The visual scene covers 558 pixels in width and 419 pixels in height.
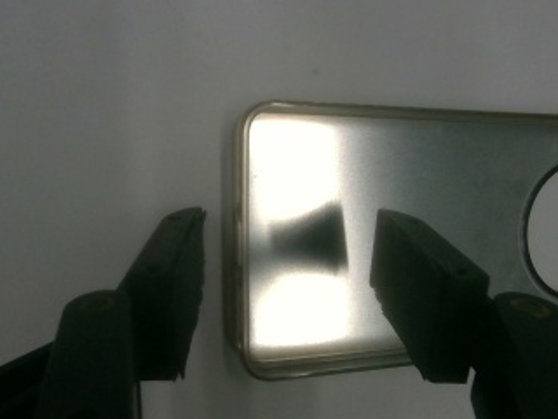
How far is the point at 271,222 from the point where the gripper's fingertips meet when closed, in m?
0.007

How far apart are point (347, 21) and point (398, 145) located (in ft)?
0.136

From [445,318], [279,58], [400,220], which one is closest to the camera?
[445,318]

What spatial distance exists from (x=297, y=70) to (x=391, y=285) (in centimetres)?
6.8

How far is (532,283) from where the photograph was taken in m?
0.144

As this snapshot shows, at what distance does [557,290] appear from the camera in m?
0.147

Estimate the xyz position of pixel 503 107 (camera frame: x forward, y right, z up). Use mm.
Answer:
(136, 77, 35)

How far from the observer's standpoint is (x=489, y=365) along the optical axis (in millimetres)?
63

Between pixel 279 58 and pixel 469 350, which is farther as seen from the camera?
pixel 279 58

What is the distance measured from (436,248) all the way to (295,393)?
72 mm

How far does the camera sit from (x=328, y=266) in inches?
4.74

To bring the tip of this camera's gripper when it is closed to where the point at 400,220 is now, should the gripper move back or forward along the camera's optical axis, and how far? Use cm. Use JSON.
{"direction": "back", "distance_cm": 2.2}

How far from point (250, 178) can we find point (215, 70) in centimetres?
3.2

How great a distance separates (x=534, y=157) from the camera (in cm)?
14.0

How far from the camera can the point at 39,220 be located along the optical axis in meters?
0.097

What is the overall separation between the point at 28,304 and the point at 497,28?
0.559ft

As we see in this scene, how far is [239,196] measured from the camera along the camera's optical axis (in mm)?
111

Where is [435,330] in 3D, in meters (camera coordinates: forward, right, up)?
(0.070, 0.028, -0.022)

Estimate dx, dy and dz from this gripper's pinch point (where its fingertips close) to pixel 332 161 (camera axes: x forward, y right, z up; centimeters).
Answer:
(0.6, 1.5, 2.4)

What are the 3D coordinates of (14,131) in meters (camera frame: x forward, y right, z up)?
(0.094, -0.069, 0.020)

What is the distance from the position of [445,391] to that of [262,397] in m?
0.065

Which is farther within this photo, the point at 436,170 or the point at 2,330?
the point at 436,170

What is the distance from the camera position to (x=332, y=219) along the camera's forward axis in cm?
12.0

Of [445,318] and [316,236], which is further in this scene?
[316,236]

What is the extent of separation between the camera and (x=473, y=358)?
2.70 inches

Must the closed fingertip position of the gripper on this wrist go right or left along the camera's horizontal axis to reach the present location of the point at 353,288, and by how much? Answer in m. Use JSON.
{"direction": "right", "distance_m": 0.022}

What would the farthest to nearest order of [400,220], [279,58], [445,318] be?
[279,58], [400,220], [445,318]
